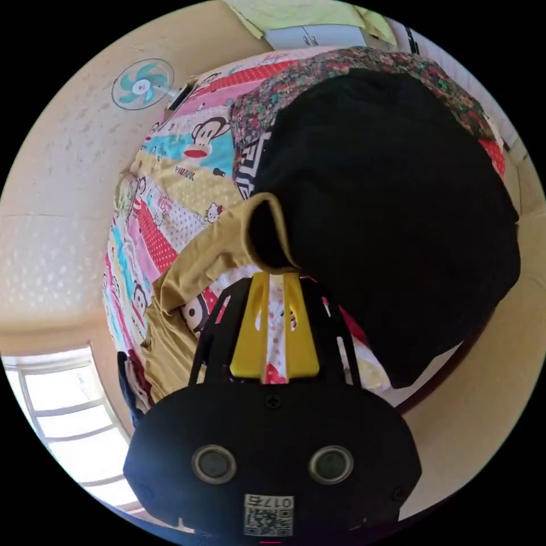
Could you check if pixel [206, 309] is closer to the camera than 800 millimeters? Yes or no?
yes
So how far away from us is pixel [140, 273] in this picture? Measure in mm.
around 647 millimeters
At what distance from the camera does pixel [167, 154] appear? Measure in mm.
around 538 millimeters
Pixel [174, 308] closer than pixel [366, 378]? Yes or no?
no
Judging by depth only, is pixel [182, 272] nearer to the viewer than pixel [131, 293]? Yes or no?
yes
What distance is there between pixel [182, 272] and pixel [140, 273]? Measure in mm.
around 494 millimeters
